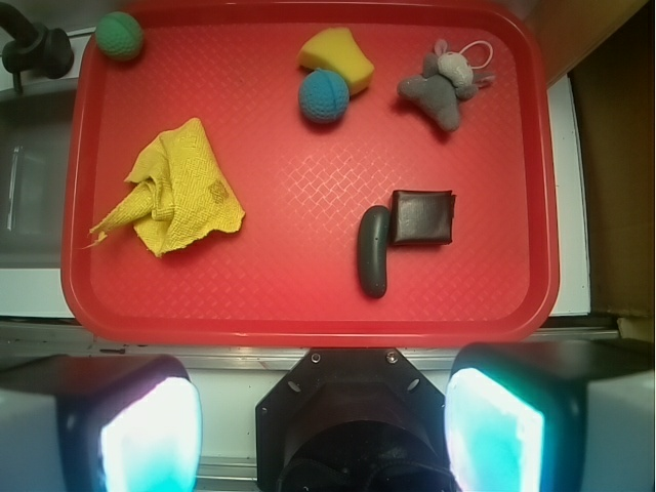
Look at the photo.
Q1. What distance separates the crumpled yellow cloth at pixel (x=175, y=189) from the camera in centimeters? Just the number.
A1. 24

Q2. How long would a straight line from the crumpled yellow cloth at pixel (x=175, y=189) to the plastic pickle at pixel (x=374, y=251) be in centimeters? Just the number.
A2. 15

Q3. does the red tray at pixel (x=298, y=297) sit further than 20 centimeters away from the lens
A3. Yep.

Q4. What's the spatial distance between the yellow sponge at pixel (x=337, y=53) and the blue ball at pixel (x=325, y=94) in centimeters? Just the number.
A4. 4

Q5. From where this photo was taken, how far away is the green ball at pixel (x=119, y=35) in centimeters? Just the number.
A5. 27

Q6. how far away is the small black block at pixel (x=422, y=215) from the camera in this shot
Use centimeters. Just the number.
A6. 26

